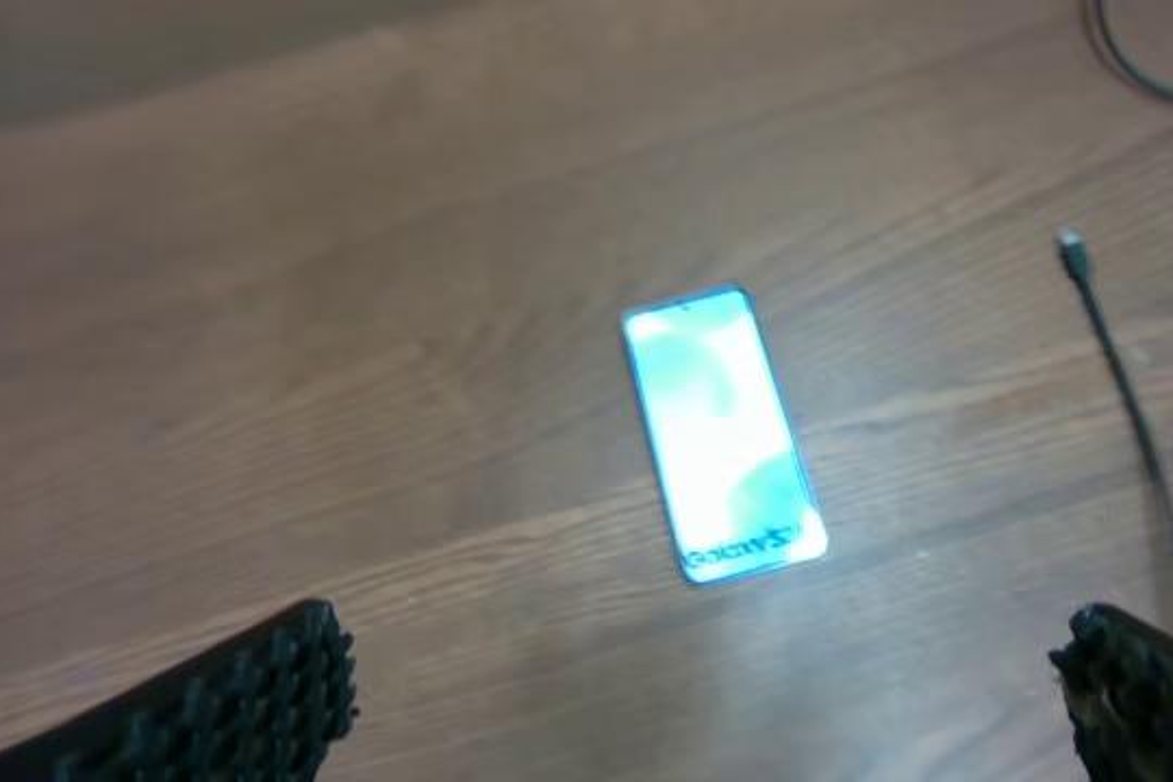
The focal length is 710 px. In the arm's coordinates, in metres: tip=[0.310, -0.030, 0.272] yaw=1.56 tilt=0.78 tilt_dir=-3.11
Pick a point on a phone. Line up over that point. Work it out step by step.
Phone: pixel (737, 487)
Where the gripper would land: (707, 631)
Offset right in the picture ≈ 0.015 m
Offset up in the picture ≈ 0.073 m
Picture right, in the arm's axes = (cos(yaw), sin(yaw)) = (cos(1.56), sin(1.56)) = (0.011, 1.000)
Picture up, in the arm's axes = (-sin(yaw), cos(yaw)) = (-1.000, 0.011)
Move = offset right × picture right + offset up × picture up = 0.015 × (0.011, 1.000) + 0.073 × (-1.000, 0.011) = (-0.073, 0.016) m
Target = tip + move = (0.310, -0.030) + (-0.073, 0.016) = (0.237, -0.014) m
Length of the move = √((-0.073)² + 0.016²) = 0.075 m
Lined up already (within 0.02 m)? 0.075 ≥ 0.02, so no
